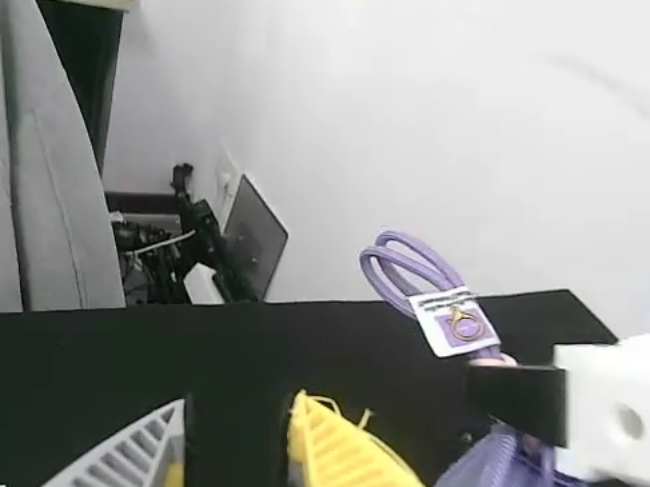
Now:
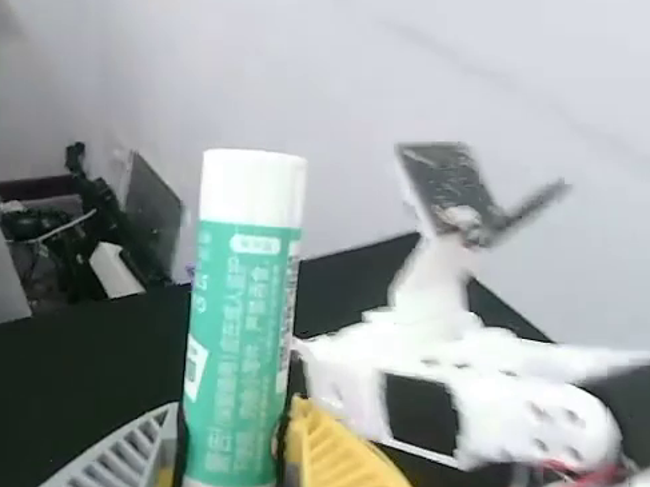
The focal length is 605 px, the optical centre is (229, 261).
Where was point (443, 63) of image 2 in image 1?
[627, 97]
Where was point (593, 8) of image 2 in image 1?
out of view
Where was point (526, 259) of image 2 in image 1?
out of view
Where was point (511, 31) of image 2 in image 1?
out of view
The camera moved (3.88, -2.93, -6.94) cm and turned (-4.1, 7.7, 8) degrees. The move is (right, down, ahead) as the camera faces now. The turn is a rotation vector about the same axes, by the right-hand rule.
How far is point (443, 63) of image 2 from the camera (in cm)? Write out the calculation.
Same point in image 1: (627, 97)
Lens distortion: small
Corrected for the turn = (627, 97) rotated by (4.1, -7.7, -8) degrees = (500, 17)
Disparity in x = 500 - 443 = 57 px
Pixels from centre = 500 - 229 = 271 px
Depth = (focal length · move right - pixels from centre · move ahead) / disparity = (605 · 3.88 - 271 · (-6.94)) / 57 = (2347.4 - (-1880.74)) / 57 = 4228.14 / 57 = 74.2 cm
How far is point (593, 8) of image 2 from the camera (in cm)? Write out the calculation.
Same point in image 1: out of view, so can't triangulate
Estimated depth ≈ 59.0 cm
